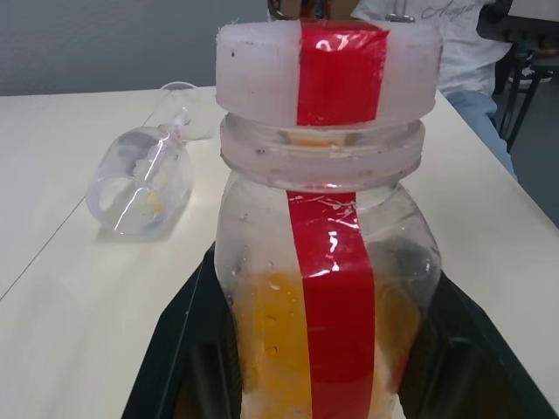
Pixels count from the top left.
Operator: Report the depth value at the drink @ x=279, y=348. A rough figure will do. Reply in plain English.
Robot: It's about 6 centimeters away.
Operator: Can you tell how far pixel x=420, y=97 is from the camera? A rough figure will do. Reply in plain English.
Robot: It's roughly 6 centimeters from the lens.
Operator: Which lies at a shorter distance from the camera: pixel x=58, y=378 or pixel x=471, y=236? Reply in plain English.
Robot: Pixel x=58, y=378 sits closer.
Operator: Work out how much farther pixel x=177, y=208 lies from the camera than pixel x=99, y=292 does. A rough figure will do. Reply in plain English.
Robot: Pixel x=177, y=208 is 7 centimeters farther back.
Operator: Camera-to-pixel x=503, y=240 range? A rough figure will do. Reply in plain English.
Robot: About 25 centimeters from the camera.
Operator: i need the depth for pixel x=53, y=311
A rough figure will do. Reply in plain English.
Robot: About 23 centimeters.
